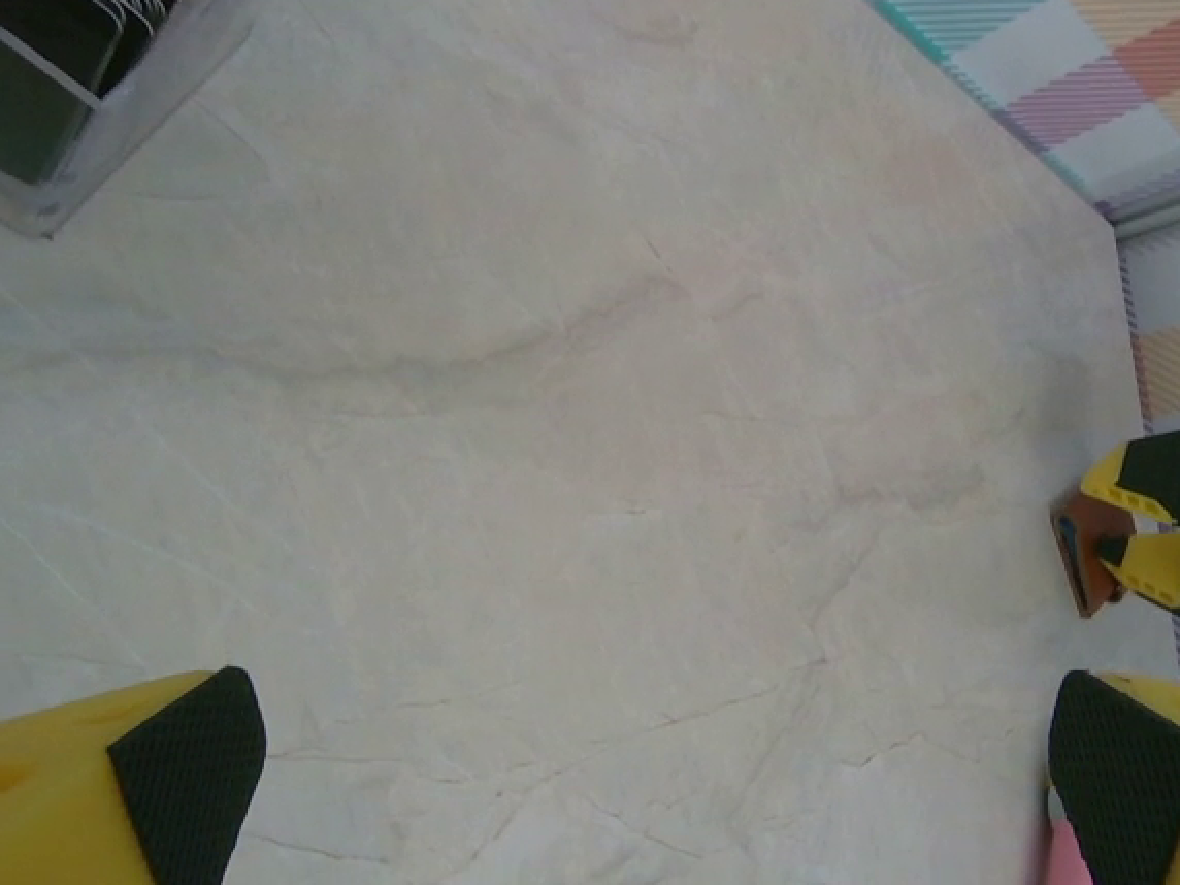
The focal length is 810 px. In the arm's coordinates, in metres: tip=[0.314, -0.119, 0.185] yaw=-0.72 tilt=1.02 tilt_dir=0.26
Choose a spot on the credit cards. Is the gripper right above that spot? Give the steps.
Credit cards: at (52, 36)
Spot straight below the gripper: (220, 701)
Offset right in the picture: about -0.069 m
Offset up in the picture: about 0.135 m
Picture right, in the arm's axes = (cos(yaw), sin(yaw)) = (cos(-0.72), sin(-0.72)) = (0.752, -0.659)
Picture up, in the arm's axes = (-sin(yaw), cos(yaw)) = (0.659, 0.752)
Move = offset right * picture right + offset up * picture up = -0.069 * (0.752, -0.659) + 0.135 * (0.659, 0.752) = (0.037, 0.147) m
Target = tip + move = (0.314, -0.119) + (0.037, 0.147) = (0.351, 0.028) m
Distance to move = sqrt(0.037^2 + 0.147^2) = 0.152 m
Lined up (within 0.02 m)? 0.152 >= 0.02, so no
